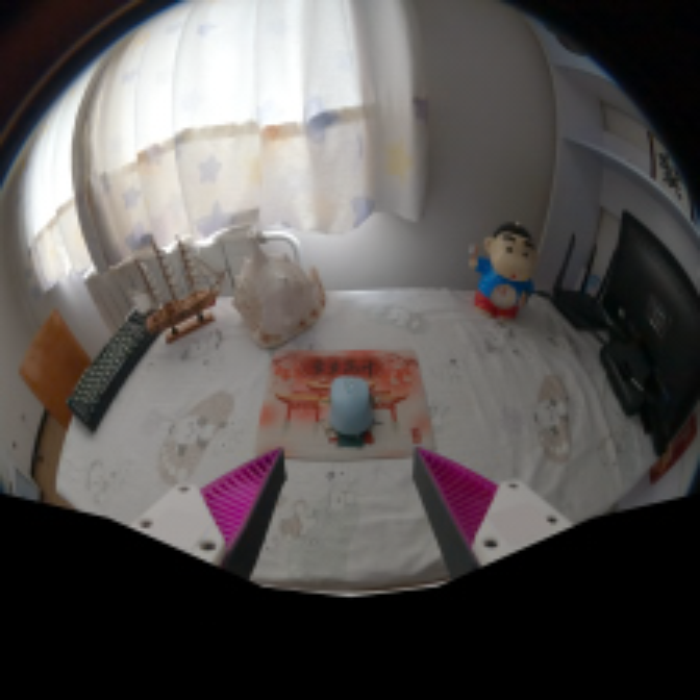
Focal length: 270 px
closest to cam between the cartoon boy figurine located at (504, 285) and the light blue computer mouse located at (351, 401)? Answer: It looks like the light blue computer mouse is nearer.
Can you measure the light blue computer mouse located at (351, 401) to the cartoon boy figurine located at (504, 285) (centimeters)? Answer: approx 40.8 centimeters
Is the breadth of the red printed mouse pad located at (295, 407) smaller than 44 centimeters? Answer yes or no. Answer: yes
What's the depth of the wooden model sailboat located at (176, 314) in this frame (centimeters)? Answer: Close to 48.7 centimeters.
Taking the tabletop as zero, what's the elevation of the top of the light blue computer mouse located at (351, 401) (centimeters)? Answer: It reaches 3.7 centimeters.
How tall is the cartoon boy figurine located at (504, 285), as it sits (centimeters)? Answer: It stands 20.7 centimeters high.
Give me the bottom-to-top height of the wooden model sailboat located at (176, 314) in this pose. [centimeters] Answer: It stands 14.1 centimeters high.
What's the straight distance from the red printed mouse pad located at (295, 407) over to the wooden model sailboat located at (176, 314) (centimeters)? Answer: About 33.1 centimeters.
